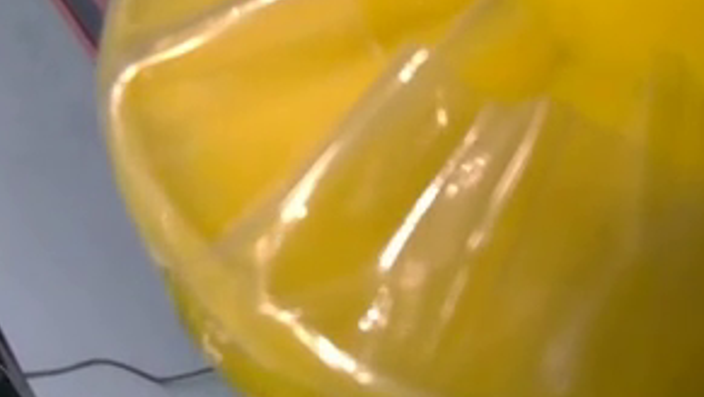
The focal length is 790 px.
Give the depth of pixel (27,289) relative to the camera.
60.7 inches or so.
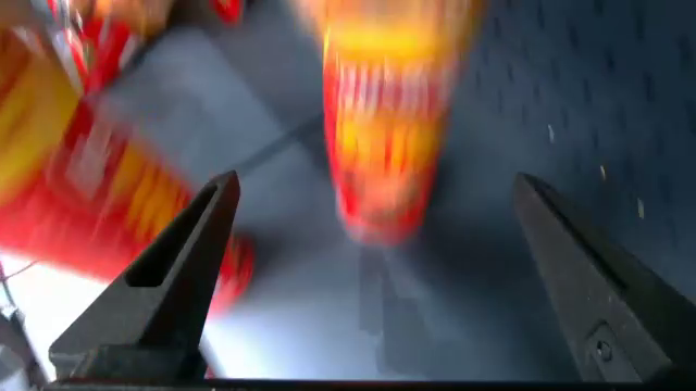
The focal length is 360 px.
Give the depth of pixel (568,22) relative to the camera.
8.3 inches or so.
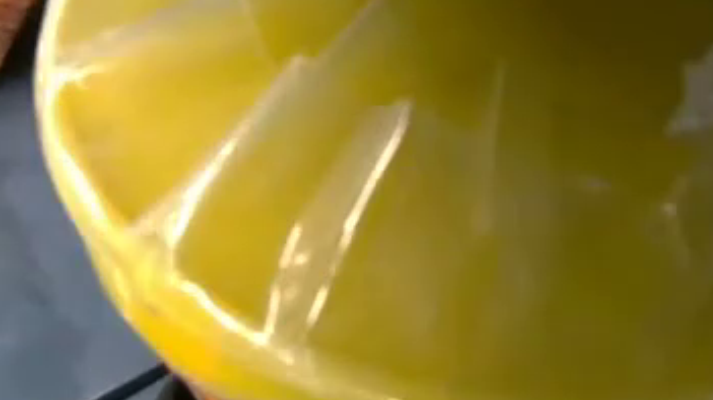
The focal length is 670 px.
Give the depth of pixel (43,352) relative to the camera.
10.3 inches or so.
